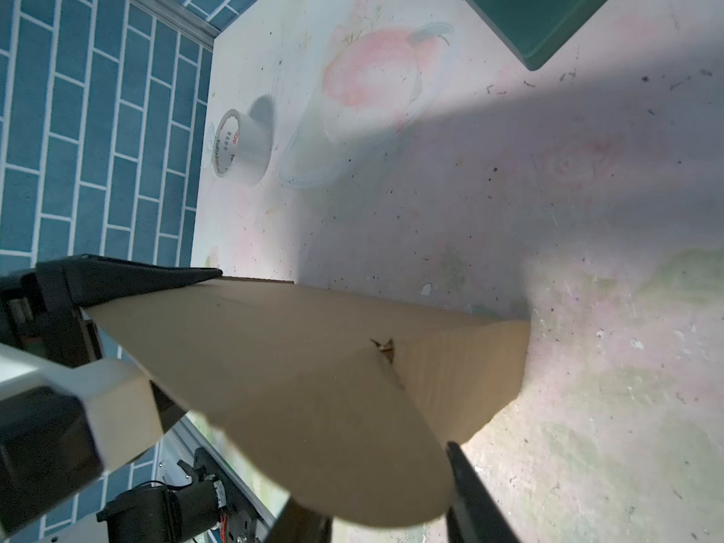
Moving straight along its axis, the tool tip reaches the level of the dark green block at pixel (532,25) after 0.197 m.
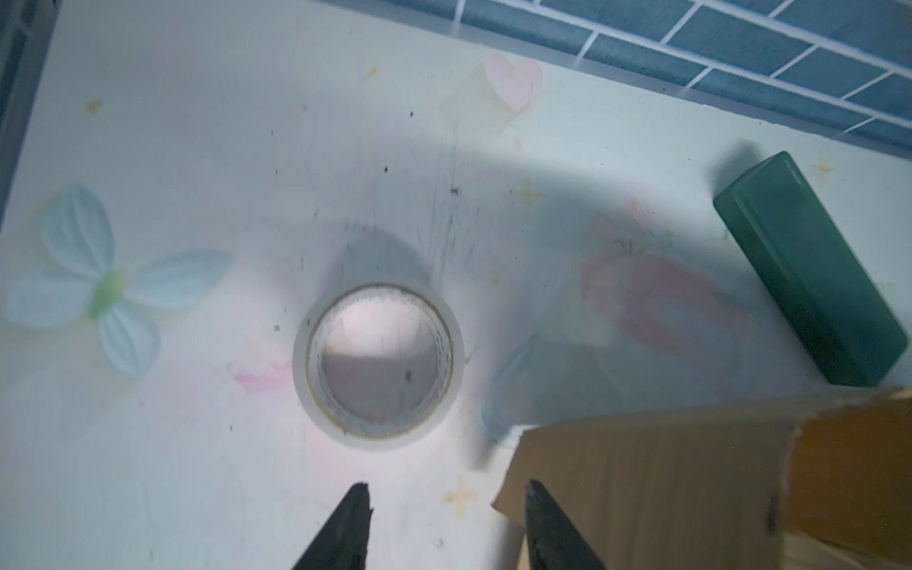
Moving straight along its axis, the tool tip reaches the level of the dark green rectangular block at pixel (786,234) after 0.208 m.
